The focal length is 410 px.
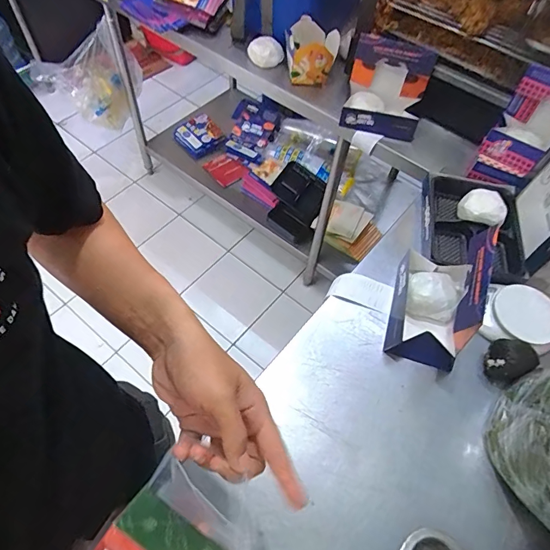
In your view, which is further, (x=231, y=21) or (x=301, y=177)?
(x=301, y=177)

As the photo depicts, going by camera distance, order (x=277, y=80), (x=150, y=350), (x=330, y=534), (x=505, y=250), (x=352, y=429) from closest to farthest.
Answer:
(x=150, y=350) < (x=330, y=534) < (x=352, y=429) < (x=505, y=250) < (x=277, y=80)

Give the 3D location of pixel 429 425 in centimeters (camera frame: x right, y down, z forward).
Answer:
(22.9, 22.2, 61.3)

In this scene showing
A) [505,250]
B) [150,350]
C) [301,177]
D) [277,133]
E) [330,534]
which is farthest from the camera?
[277,133]

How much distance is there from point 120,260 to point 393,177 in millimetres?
1547

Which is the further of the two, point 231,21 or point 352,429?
point 231,21

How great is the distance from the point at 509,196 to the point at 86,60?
1502mm

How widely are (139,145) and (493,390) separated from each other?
171.4cm

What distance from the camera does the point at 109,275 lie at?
0.401 meters

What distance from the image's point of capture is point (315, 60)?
1018 millimetres

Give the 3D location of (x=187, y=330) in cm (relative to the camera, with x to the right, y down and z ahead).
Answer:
(-7.7, 4.9, 36.4)

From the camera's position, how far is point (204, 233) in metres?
1.829

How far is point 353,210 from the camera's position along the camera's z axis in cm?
155.9

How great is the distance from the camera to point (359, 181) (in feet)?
5.871

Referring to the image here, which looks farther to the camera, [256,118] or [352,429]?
[256,118]

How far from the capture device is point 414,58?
2.989ft

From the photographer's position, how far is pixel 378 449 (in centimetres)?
59.8

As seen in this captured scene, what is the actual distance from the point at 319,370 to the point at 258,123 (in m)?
1.447

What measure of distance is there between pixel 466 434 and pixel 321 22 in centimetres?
97.5

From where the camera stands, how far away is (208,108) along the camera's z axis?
1.996m

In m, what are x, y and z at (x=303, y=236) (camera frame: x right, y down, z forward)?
(0.107, -0.146, 1.551)

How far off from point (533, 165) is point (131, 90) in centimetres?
144.3

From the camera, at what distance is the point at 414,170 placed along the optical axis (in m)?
0.945
